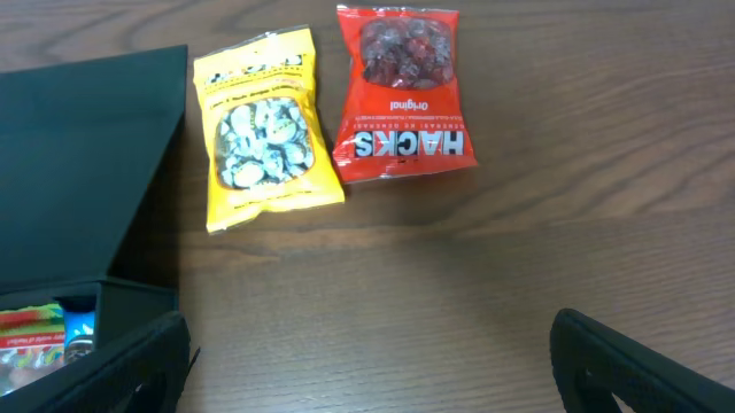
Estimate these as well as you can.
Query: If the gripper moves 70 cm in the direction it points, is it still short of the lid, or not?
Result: nope
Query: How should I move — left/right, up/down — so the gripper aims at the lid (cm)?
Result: 26.2 left, 0.4 up
